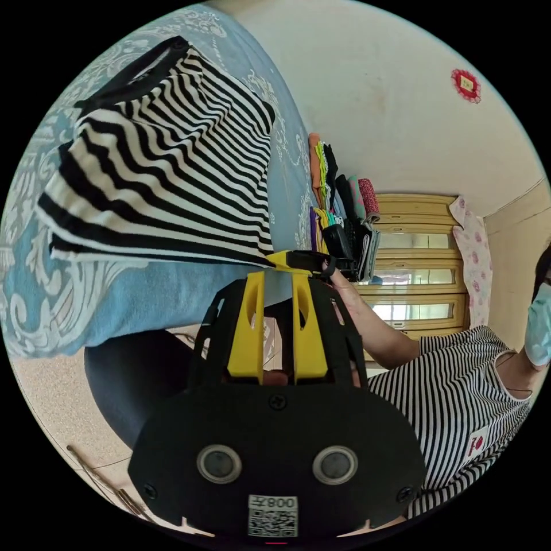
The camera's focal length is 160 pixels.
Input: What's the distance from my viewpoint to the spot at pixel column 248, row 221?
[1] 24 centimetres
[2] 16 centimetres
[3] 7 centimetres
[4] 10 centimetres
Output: [1]
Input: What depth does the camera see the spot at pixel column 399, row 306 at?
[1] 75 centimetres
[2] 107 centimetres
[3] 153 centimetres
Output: [3]
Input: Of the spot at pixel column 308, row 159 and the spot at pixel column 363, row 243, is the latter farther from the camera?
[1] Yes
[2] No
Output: [1]
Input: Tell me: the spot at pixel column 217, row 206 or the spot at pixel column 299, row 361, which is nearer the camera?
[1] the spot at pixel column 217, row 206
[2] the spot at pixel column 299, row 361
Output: [2]
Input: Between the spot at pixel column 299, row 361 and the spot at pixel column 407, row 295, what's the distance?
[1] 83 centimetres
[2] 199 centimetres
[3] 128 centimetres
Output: [2]
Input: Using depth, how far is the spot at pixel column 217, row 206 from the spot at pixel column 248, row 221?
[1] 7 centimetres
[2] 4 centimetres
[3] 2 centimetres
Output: [1]
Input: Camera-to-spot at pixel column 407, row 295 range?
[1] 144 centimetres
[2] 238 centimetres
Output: [1]
